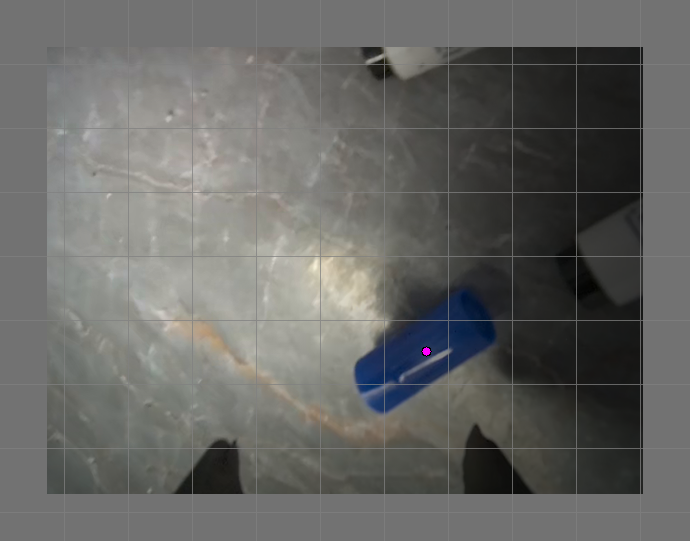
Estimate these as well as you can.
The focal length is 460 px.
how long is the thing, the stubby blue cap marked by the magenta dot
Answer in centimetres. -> It measures roughly 3.7cm.
